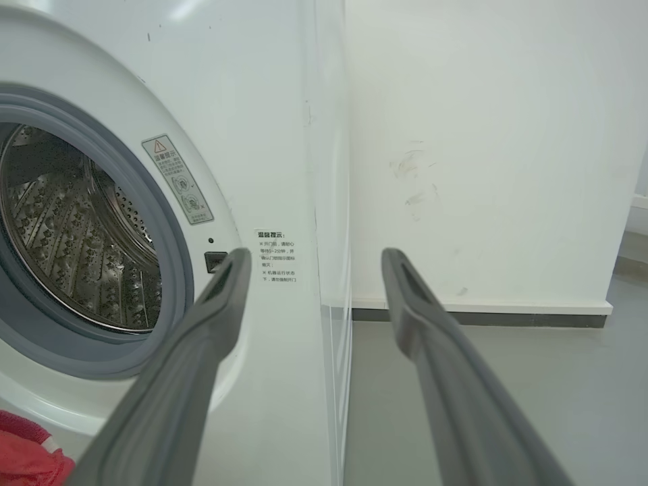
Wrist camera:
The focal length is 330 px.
<question>Which one is more in the foreground, the point at <5, 329> or the point at <104, 214>?</question>
<answer>point at <5, 329></answer>
<question>Depth to the point at <503, 90>, please. (in cm)</question>
<answer>74.9</answer>
<question>the depth at the point at <23, 286>? (in cm)</question>
<answer>45.7</answer>
